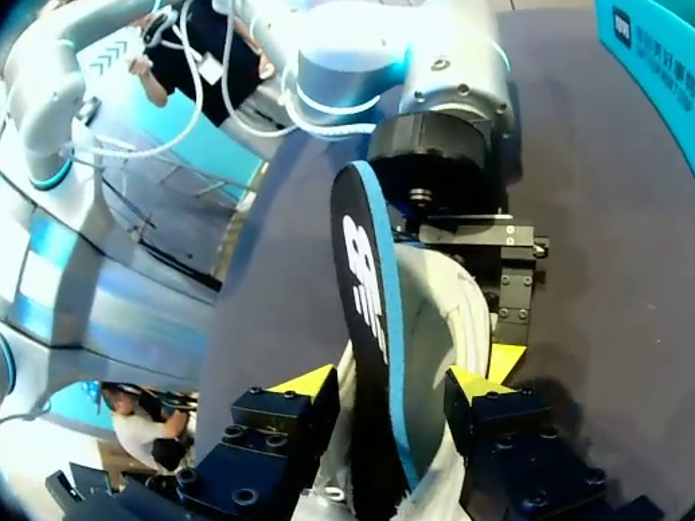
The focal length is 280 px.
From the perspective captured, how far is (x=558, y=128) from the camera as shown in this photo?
215mm

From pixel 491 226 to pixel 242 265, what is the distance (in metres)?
0.37

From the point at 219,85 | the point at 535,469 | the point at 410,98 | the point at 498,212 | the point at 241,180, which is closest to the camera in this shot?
the point at 535,469

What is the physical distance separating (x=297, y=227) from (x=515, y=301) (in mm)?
296

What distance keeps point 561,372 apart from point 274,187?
474 millimetres

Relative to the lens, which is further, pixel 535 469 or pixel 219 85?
pixel 219 85

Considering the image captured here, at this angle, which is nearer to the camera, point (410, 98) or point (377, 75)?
point (410, 98)

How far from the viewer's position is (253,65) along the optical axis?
90.4 centimetres

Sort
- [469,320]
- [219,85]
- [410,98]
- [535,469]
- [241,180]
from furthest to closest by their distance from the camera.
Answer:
[241,180] > [219,85] > [410,98] > [469,320] > [535,469]

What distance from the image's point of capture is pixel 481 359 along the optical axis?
128mm

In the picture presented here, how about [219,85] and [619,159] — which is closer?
[619,159]

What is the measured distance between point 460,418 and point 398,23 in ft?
0.96

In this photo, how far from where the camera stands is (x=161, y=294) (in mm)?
621

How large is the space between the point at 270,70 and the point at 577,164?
1081 millimetres

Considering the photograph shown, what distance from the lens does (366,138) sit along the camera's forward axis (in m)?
0.38

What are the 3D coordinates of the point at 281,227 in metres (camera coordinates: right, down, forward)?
(-0.096, -0.047, 0.402)

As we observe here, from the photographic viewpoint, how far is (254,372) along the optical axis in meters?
0.32

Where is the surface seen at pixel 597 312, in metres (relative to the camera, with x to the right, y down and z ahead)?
(0.178, 0.038, 0.142)

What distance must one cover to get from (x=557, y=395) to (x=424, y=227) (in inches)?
6.03

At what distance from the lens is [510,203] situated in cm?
22.0

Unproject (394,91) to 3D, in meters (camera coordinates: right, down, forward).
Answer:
(0.069, -0.283, 0.410)

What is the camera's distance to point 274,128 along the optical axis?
1109 millimetres

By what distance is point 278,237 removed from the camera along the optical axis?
397 mm
